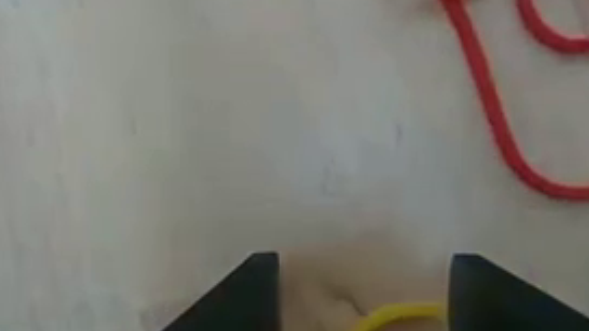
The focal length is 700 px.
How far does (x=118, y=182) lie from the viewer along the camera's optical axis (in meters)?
0.115

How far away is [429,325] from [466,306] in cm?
1.7

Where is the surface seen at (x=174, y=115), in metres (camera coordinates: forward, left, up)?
(0.117, 0.020, 0.008)

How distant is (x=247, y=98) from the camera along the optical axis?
11.7 cm

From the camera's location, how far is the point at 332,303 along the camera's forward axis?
112mm

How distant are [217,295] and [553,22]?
0.075m

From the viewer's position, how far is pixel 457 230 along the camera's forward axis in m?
0.114

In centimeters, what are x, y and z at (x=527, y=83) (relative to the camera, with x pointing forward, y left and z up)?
(11.8, -4.0, 1.4)

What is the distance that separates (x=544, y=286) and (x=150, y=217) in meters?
0.065

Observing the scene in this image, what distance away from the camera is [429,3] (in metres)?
0.120

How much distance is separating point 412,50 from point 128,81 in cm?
4.8

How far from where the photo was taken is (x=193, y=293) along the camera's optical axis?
0.368 feet

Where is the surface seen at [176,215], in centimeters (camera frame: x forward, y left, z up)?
(11.4, 1.9, -0.8)

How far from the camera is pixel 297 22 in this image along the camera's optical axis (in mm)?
120

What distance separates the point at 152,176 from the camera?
115 millimetres

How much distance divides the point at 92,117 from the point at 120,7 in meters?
0.020

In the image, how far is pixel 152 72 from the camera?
0.386 ft

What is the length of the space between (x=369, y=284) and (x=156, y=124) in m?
0.043
